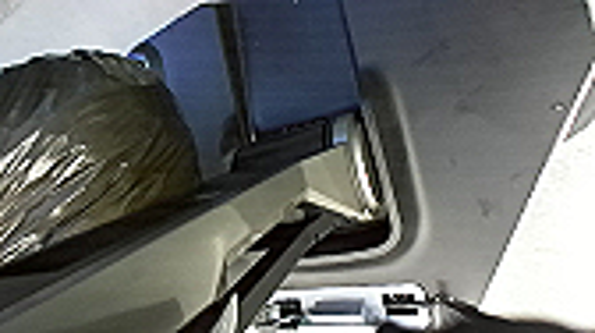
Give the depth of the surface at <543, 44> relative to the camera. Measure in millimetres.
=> Approximately 336 mm.
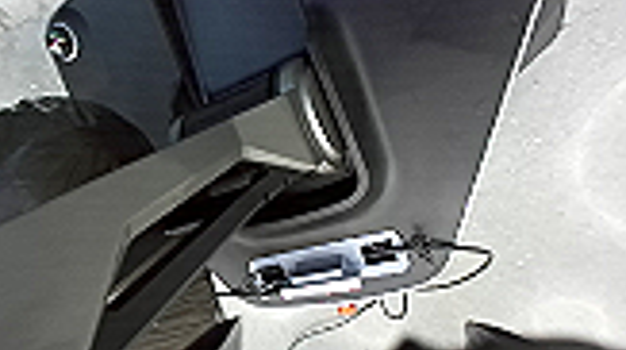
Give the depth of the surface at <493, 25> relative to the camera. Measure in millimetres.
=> Approximately 335 mm.
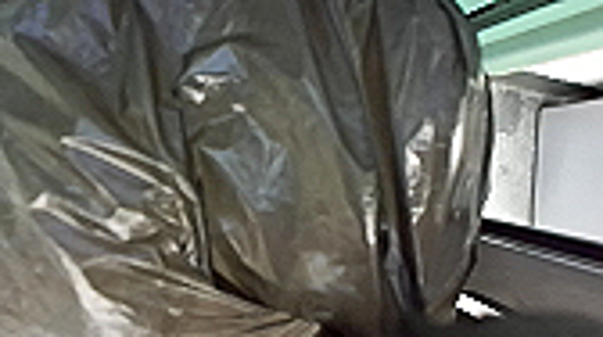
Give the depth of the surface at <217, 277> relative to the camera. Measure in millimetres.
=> Approximately 144 mm.
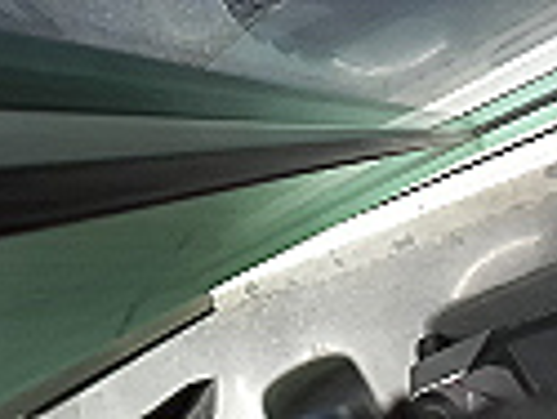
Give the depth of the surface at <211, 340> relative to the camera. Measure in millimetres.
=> Approximately 1525 mm.
